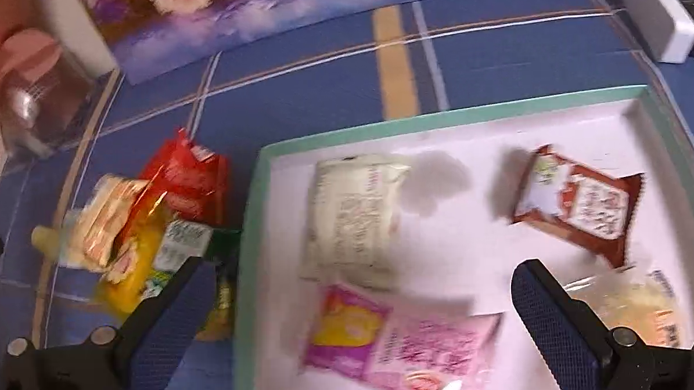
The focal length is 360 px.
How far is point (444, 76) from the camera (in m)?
0.285
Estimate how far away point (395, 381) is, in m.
0.144
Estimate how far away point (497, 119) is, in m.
0.229
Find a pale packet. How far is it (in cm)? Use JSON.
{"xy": [639, 306], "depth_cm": 11.9}
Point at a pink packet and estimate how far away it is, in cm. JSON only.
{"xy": [401, 356], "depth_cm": 15.0}
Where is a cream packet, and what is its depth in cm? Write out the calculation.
Location: (352, 219)
Edge pixels: (308, 212), (396, 224)
Apparent size = √((396 - 308)² + (224 - 212)²) = 89 px
Real size ≈ 5.7 cm
Depth = focal length · real size / apparent size = 360 · 5.7 / 89 = 23.1 cm
